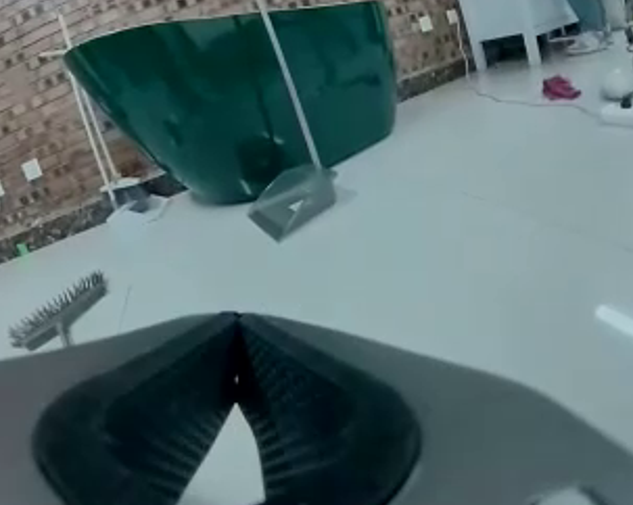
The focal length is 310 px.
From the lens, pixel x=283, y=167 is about 99.3 centimetres away.
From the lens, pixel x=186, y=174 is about 94.3 centimetres away.
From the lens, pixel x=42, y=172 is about 111.6 centimetres away.
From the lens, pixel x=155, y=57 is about 63.1 centimetres away.
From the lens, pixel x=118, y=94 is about 68.8 centimetres away.
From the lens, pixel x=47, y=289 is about 84.1 centimetres away.
